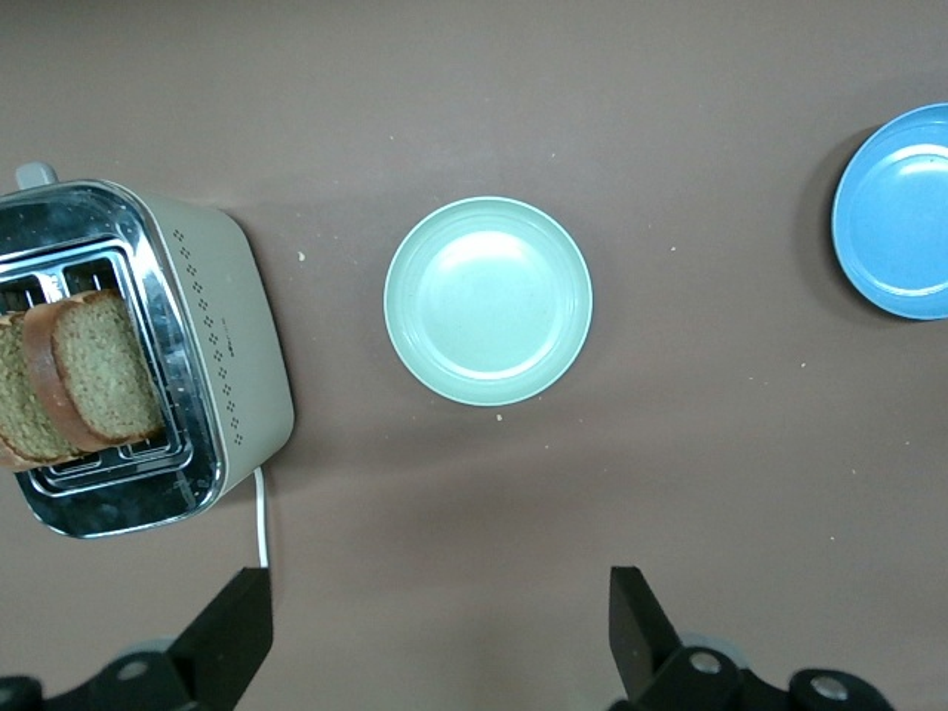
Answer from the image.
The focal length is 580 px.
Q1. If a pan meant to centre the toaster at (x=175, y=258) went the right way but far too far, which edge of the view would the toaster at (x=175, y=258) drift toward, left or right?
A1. right

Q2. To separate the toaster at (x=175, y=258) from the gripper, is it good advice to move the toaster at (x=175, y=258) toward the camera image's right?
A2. no

